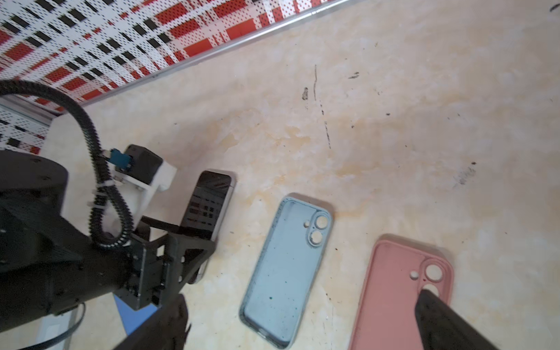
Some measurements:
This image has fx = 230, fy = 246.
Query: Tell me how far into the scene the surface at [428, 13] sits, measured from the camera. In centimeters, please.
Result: It's roughly 31 centimeters from the lens.
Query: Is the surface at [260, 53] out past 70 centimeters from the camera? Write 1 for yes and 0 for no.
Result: 0
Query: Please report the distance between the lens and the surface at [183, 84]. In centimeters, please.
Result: 50 centimeters from the camera.
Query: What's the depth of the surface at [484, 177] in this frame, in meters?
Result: Maybe 0.22 meters.
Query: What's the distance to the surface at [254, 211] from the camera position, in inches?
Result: 13 inches.
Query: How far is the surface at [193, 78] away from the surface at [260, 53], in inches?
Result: Just about 6 inches.
